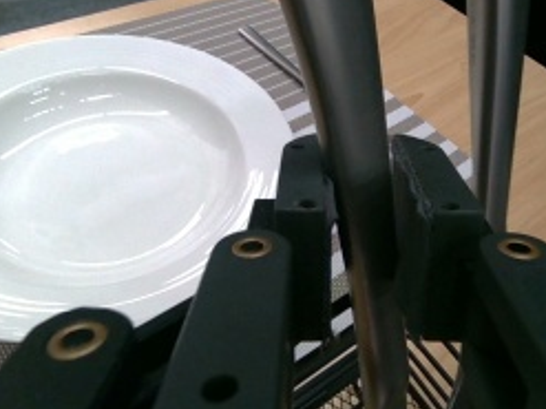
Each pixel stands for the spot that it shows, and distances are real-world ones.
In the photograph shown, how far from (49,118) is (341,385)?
230mm

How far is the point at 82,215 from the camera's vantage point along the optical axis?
273 mm

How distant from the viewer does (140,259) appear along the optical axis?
0.26m

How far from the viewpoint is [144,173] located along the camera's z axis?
0.29 meters

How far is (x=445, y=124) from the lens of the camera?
36.2 centimetres

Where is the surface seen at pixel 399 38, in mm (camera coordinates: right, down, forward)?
(118, -155, 431)

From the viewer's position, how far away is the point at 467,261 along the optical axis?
0.08 metres

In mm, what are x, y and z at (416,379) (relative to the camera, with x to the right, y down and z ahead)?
(73, 88, 239)

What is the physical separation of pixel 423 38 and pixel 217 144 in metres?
0.25

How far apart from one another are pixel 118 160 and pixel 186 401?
26.6cm

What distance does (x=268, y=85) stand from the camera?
37.0cm

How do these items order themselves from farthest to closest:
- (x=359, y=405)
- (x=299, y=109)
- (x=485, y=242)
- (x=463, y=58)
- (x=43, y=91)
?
(x=463, y=58), (x=299, y=109), (x=43, y=91), (x=359, y=405), (x=485, y=242)

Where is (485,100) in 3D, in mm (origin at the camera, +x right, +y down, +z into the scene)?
(47, -23, 100)

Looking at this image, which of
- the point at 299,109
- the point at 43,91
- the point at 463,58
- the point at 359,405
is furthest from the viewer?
the point at 463,58

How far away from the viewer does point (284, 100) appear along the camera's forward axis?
14.19 inches

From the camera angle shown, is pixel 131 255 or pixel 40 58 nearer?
pixel 131 255

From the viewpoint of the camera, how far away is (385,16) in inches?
17.79

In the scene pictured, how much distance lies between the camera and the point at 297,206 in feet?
0.26

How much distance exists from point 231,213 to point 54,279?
8.9 cm

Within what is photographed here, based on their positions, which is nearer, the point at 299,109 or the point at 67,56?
the point at 67,56

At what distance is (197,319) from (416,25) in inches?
18.02

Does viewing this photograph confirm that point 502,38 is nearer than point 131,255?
Yes

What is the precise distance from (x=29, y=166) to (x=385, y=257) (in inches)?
10.09
